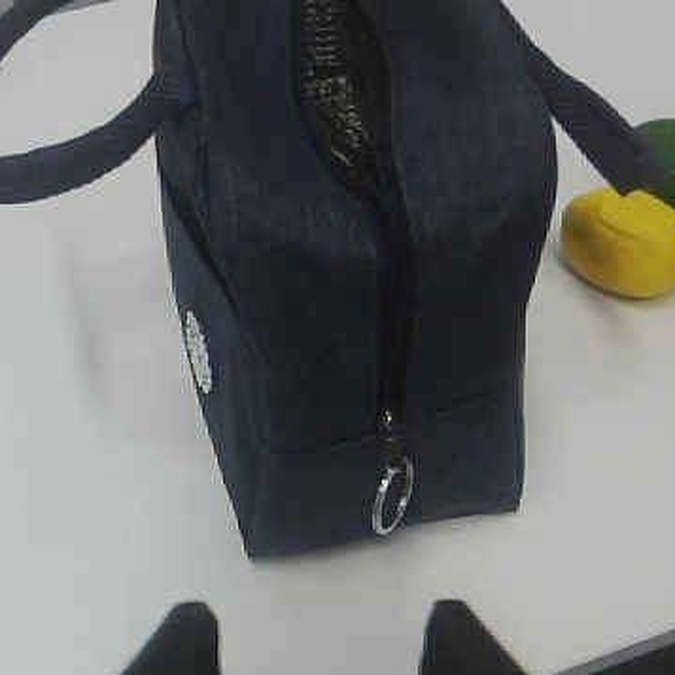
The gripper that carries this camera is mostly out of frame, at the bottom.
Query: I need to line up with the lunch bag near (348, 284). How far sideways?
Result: Right 0.4 inches
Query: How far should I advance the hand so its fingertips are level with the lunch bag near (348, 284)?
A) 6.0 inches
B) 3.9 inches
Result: A) 6.0 inches
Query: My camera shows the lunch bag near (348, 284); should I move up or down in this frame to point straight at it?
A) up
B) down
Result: A) up
